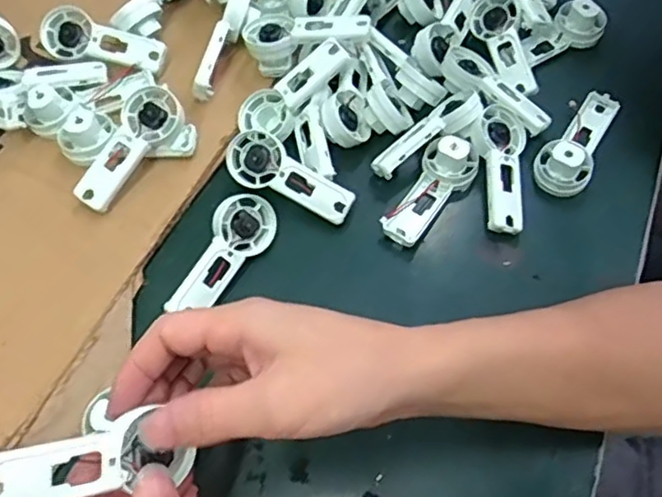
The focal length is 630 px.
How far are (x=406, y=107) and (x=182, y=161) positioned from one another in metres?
0.17

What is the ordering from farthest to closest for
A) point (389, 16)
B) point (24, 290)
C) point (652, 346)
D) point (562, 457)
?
point (389, 16), point (24, 290), point (562, 457), point (652, 346)

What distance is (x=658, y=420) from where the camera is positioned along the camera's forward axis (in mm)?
330

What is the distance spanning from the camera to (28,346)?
0.41 meters

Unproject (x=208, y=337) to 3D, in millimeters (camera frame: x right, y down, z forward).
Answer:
(-55, 41, 293)

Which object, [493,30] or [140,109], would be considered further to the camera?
[493,30]

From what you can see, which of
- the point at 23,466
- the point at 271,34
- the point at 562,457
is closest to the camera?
the point at 23,466

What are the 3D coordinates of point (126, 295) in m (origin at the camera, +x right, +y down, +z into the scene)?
(-0.132, 0.031, 0.422)

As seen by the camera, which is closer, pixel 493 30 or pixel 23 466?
pixel 23 466

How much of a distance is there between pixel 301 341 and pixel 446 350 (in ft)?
0.22

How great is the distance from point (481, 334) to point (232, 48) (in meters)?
0.32

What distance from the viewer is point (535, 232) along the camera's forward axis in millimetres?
427

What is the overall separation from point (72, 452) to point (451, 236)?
0.27 m

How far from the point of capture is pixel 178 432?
0.27 m

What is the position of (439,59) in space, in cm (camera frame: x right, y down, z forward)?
(8.4, -14.7, 48.4)

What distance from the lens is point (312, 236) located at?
444 mm

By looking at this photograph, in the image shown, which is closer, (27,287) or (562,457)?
(562,457)

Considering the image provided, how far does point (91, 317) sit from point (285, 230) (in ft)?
0.45

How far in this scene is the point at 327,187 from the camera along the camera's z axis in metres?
0.44

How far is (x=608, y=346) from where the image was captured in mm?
311

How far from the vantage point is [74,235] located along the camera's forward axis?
0.44 meters

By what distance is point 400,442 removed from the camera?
37.2 cm

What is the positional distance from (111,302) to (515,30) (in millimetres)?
356
